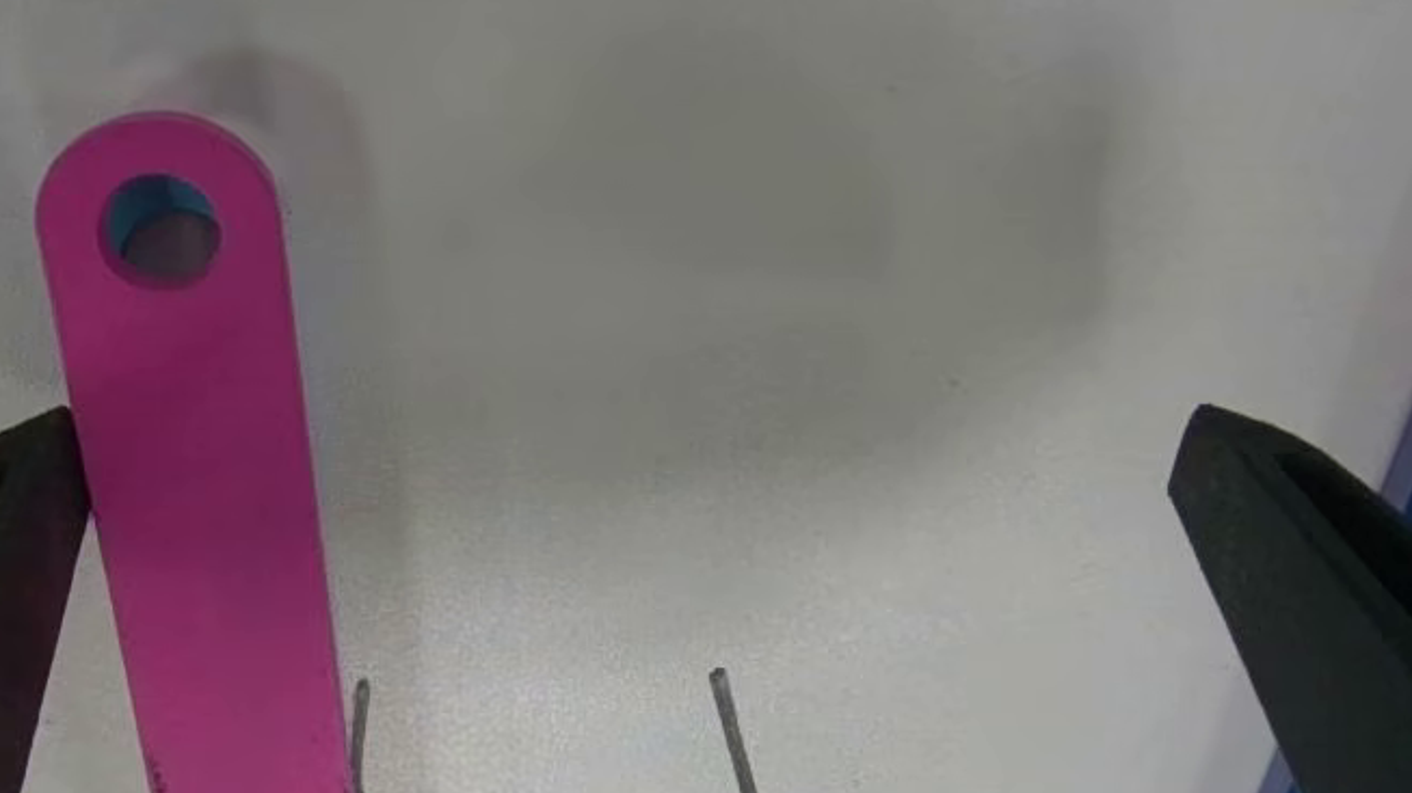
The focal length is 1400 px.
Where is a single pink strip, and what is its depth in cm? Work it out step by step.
Pixel: (223, 653)
Edges: (127, 686), (336, 648)
Size in the image = sqrt((336 - 127)**2 + (686 - 648)**2) = 212 px
True size ~ 2.0 cm
Distance = focal length * true size / size in the image = 1400 * 2.0 / 212 = 13.2 cm
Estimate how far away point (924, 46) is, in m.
0.129
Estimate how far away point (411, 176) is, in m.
0.126
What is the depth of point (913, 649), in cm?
15.9
